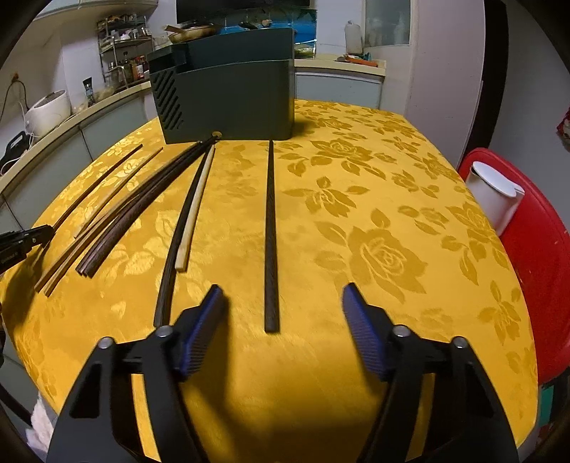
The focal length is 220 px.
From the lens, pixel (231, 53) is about 0.227 metres away.
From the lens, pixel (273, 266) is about 0.139 metres away.
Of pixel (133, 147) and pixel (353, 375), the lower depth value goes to pixel (353, 375).
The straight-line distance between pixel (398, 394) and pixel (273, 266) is 0.106 metres.
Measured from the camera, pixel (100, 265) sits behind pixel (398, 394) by 0.095 metres.
